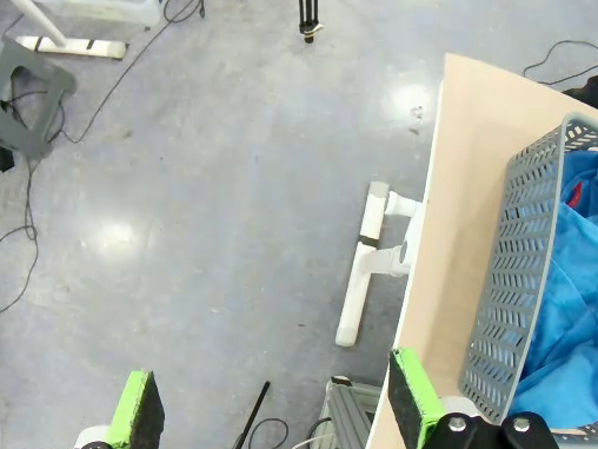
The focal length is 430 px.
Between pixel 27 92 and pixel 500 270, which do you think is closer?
pixel 500 270

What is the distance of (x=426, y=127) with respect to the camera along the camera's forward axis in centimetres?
135.5

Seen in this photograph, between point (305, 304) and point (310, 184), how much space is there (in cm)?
37.4

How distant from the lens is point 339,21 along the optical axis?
4.525 feet

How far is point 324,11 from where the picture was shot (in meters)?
1.382

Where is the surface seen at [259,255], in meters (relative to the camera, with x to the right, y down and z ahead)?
(-0.121, 0.094, 1.308)

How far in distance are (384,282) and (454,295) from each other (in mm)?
885

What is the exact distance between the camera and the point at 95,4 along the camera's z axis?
4.034ft

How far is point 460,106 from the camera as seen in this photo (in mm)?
453

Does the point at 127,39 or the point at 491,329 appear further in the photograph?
the point at 127,39

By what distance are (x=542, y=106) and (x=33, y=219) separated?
150.9cm

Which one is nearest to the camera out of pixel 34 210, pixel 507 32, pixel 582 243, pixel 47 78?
pixel 582 243

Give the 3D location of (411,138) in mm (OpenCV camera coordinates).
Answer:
(370, -283, 1350)

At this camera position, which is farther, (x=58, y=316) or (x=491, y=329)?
(x=58, y=316)

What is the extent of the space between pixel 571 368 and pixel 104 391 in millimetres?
1381

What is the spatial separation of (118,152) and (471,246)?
48.03 inches

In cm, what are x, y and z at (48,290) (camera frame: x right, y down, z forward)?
(-86.6, 22.2, 128.8)

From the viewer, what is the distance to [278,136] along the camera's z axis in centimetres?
133.9

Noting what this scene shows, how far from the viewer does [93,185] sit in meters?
1.318

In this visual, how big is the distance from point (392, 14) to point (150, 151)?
977mm

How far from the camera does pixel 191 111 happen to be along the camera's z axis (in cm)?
134.2

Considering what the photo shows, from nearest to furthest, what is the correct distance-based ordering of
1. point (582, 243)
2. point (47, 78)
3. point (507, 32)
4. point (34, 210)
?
point (582, 243), point (47, 78), point (34, 210), point (507, 32)

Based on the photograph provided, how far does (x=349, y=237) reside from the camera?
1.318 meters
